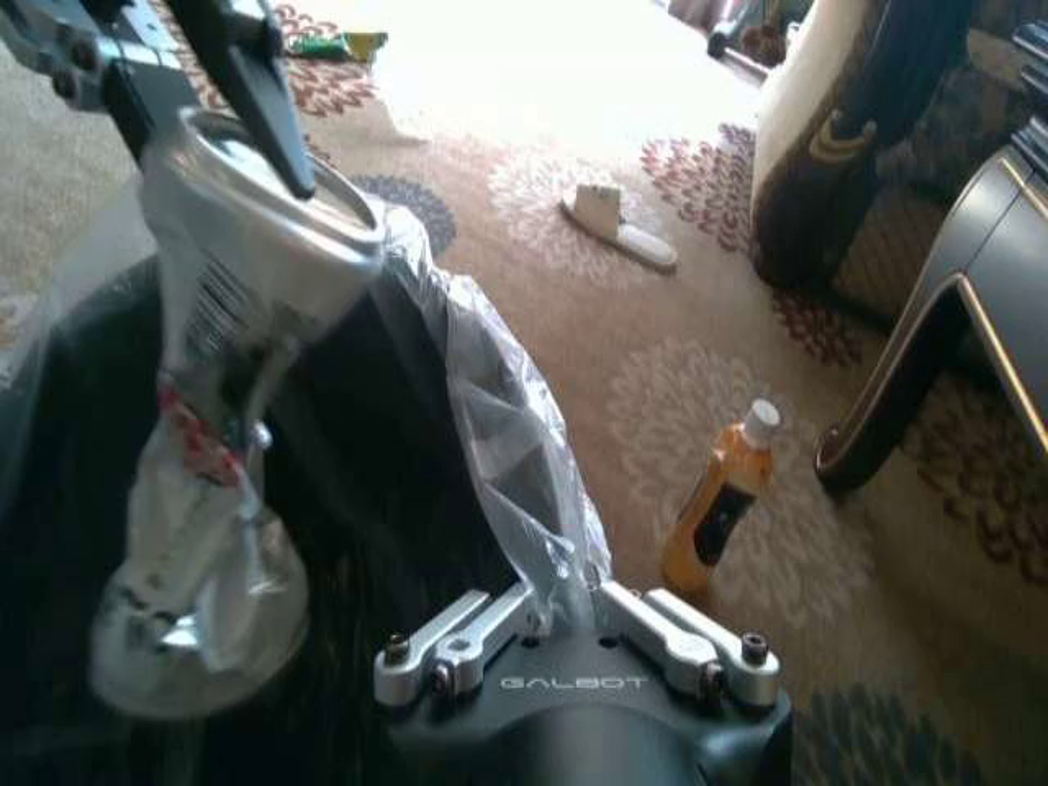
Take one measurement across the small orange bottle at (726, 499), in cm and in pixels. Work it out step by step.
Physical size: about 5.9 cm
Endpoints: (696, 485), (747, 510)
Size in pixels = sqrt((747 - 696)^2 + (510 - 485)^2) = 57 px
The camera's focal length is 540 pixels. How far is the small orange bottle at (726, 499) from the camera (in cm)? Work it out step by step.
Depth = focal length * physical size / size in pixels = 540 * 5.9 / 57 = 55.9 cm
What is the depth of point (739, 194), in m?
1.54
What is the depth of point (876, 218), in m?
1.12
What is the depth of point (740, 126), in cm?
191.3
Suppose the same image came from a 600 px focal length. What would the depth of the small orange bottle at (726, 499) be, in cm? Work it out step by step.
Depth = focal length * physical size / size in pixels = 600 * 5.9 / 57 = 62.1 cm
